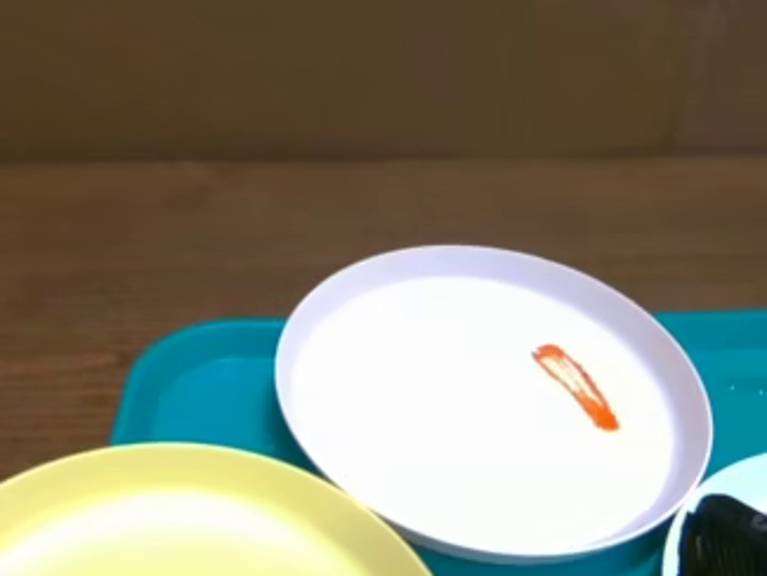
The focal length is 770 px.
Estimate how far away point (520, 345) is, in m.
0.381
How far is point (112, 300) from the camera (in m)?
0.443
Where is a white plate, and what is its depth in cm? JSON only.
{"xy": [437, 423], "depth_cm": 34.3}
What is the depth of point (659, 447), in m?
0.323
